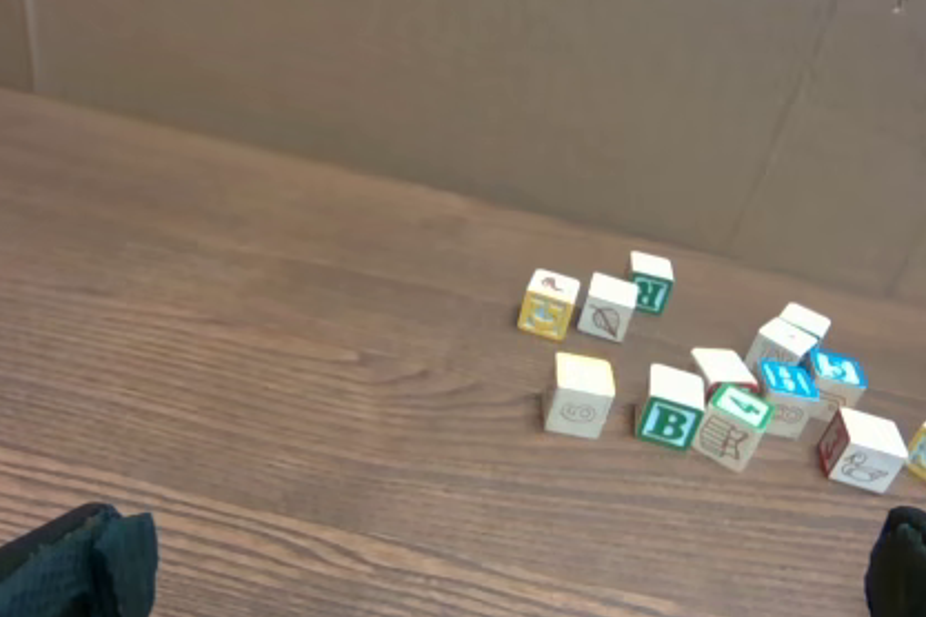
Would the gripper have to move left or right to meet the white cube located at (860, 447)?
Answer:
right
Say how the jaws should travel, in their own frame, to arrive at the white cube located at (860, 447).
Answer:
right 19.9 centimeters / down 16.8 centimeters / forward 23.4 centimeters
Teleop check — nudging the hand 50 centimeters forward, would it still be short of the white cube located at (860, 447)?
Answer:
no
